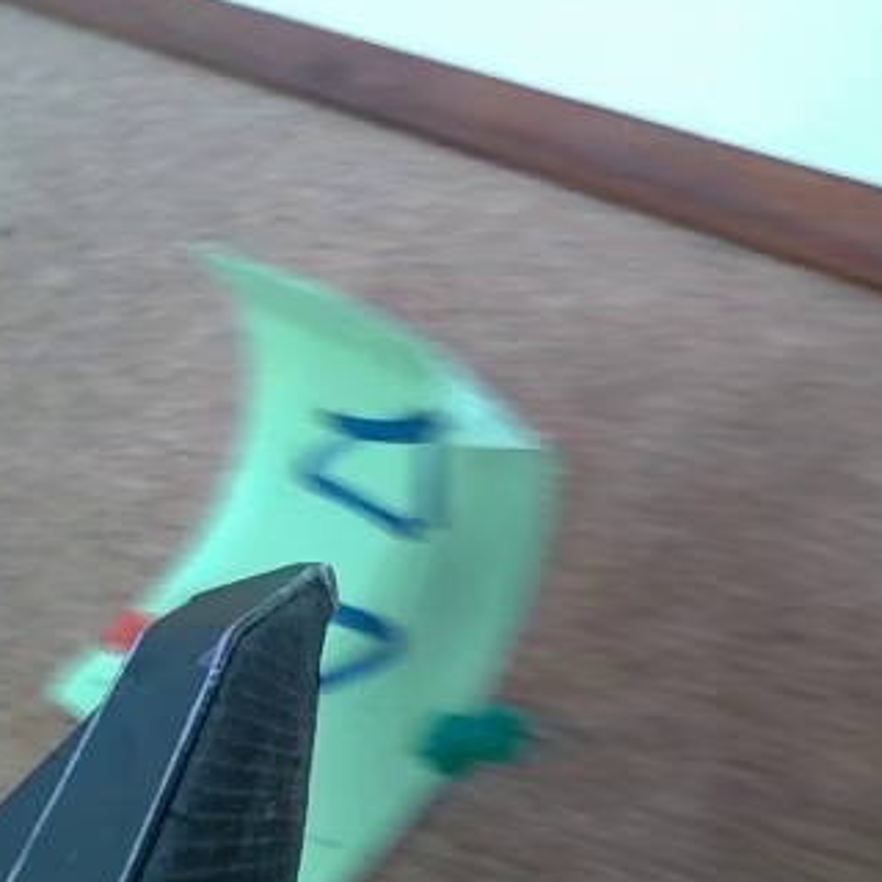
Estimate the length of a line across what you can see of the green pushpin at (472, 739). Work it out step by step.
True span ≈ 1.5 cm
Endpoints: (420, 755), (528, 724)
Span in the image = √((528 - 420)² + (755 - 724)²) = 112 px
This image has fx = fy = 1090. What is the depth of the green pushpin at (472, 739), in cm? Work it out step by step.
Distance = focal length · true span / span in the image = 1090 · 1.5 / 112 = 14.6 cm
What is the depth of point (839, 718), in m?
0.135
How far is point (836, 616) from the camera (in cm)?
14.3
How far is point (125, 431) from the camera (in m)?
0.183
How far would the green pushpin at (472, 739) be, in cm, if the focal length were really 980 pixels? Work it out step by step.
Distance = focal length · true span / span in the image = 980 · 1.5 / 112 = 13.1 cm
